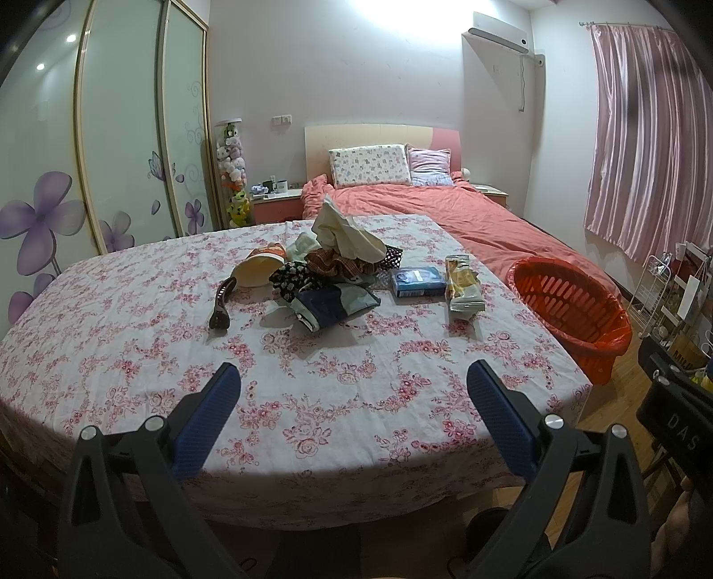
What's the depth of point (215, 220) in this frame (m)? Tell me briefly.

Maybe 2.20 metres.

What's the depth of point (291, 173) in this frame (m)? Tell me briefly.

Maybe 2.28 metres.

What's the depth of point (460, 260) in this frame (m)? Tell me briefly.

Maybe 0.42 metres.

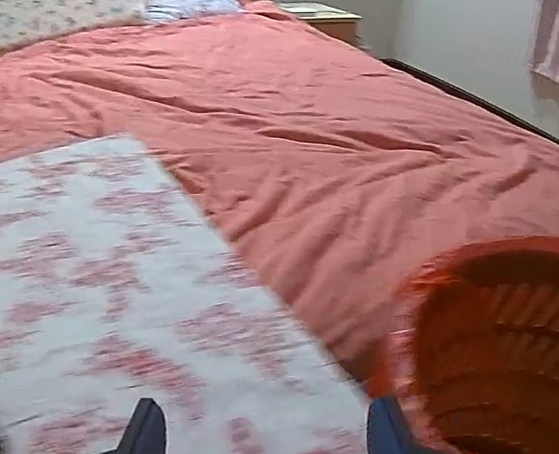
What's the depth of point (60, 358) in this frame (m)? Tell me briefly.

Maybe 0.25 metres.

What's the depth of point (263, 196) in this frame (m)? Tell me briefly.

Maybe 0.90 metres.

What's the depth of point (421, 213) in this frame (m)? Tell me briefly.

Maybe 0.88 metres.

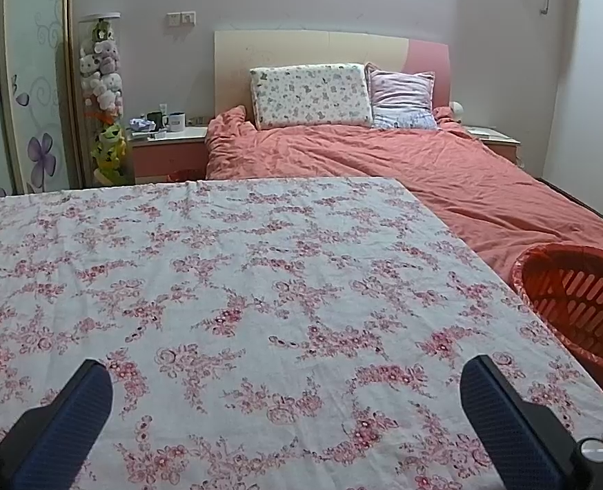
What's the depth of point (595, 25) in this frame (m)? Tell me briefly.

Maybe 2.25 metres.

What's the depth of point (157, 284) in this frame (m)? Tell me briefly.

Maybe 0.42 metres.

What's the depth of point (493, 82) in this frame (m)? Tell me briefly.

Maybe 2.67 metres.

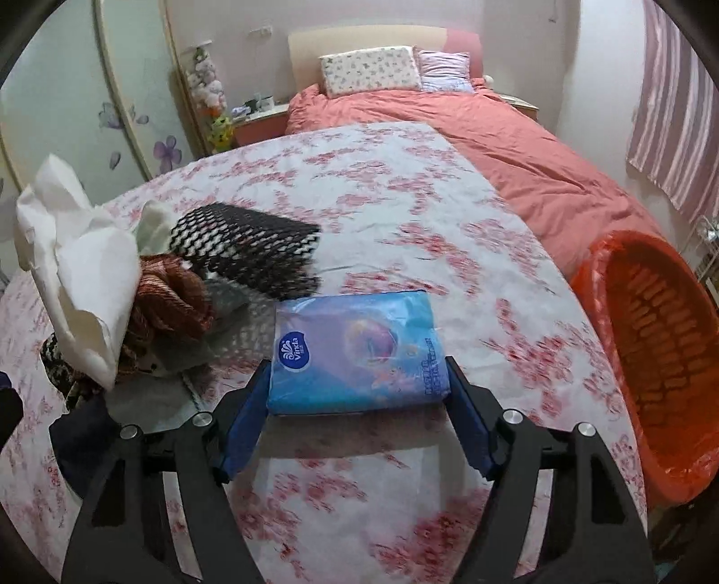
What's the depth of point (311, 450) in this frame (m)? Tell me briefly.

Maybe 0.11 metres.

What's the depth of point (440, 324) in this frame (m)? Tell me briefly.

Maybe 0.14 metres.

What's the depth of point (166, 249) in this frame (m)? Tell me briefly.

Maybe 0.18 metres.

